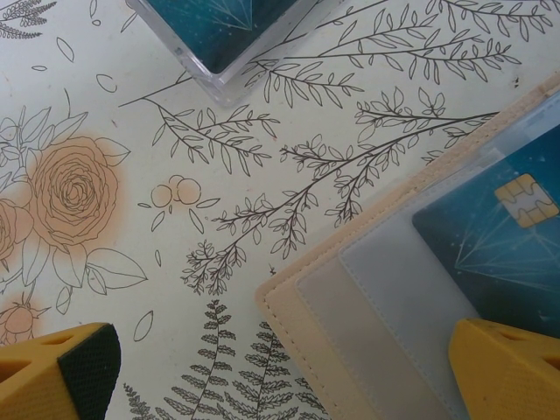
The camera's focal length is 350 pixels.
**To centre the card holder seen at (367, 306) in a zoomed-in view, which direction should the image itself be dragged, left or right?**
Left

**Were the teal credit card seen at (499, 254) exchanged with an item placed at the very middle of the picture, in which direction, left or right, would the teal credit card seen at (499, 254) be carried?**
Left

**Would someone who claims the teal credit card seen at (499, 254) lies right of the image centre be mistaken?**
No

